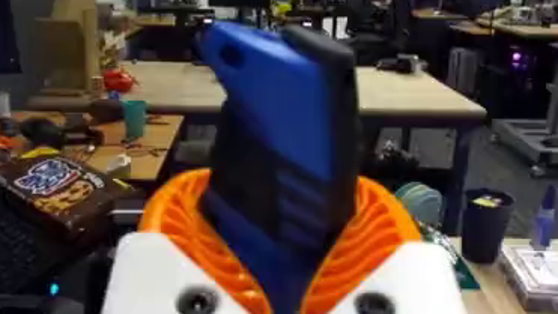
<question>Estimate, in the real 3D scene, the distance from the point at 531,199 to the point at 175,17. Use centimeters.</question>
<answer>278.9 centimeters</answer>
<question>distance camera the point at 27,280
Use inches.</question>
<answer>30.3 inches</answer>
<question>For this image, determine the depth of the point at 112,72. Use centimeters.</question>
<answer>225.5 centimeters</answer>
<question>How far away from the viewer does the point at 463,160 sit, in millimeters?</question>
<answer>2189 millimeters</answer>
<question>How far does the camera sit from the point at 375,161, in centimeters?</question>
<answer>238.6 centimeters</answer>
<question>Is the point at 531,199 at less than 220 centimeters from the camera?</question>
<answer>No</answer>
